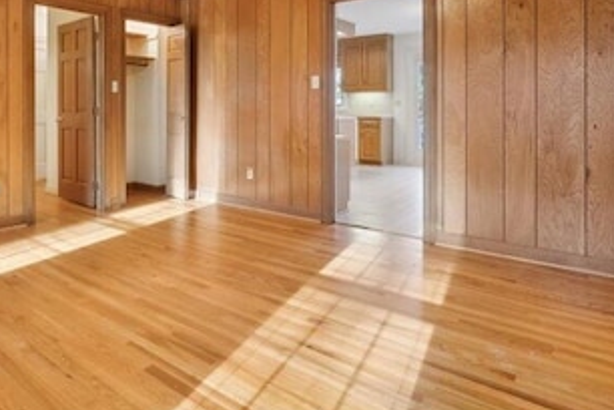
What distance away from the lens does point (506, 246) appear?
4034 millimetres

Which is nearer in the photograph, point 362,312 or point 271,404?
point 271,404

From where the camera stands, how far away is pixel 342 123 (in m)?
7.28

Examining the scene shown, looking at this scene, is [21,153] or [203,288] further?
[21,153]

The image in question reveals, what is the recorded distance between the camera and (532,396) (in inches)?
86.9

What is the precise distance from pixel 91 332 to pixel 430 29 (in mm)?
3393

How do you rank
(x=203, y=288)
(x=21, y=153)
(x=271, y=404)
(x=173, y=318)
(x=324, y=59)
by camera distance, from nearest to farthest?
(x=271, y=404) → (x=173, y=318) → (x=203, y=288) → (x=21, y=153) → (x=324, y=59)

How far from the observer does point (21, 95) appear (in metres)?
3.60

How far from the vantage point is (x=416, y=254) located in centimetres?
394

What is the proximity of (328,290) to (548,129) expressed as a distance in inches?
77.7

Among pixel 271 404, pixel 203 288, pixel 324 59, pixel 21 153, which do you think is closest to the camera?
pixel 271 404

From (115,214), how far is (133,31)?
272 centimetres

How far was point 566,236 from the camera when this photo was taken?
3.86m

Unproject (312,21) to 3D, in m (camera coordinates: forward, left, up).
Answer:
(4.46, -0.02, 1.79)

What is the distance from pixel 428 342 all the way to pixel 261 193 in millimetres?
2831

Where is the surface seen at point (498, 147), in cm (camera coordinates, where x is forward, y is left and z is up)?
(395, -131, 48)

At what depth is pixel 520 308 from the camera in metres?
3.08

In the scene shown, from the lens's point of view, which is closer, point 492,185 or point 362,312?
point 362,312

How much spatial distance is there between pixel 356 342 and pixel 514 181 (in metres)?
2.10

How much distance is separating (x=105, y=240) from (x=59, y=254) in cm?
47

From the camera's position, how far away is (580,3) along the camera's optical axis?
3.55m

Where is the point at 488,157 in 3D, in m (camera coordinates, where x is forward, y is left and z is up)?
(3.99, -1.26, 0.41)

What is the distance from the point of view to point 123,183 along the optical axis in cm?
492
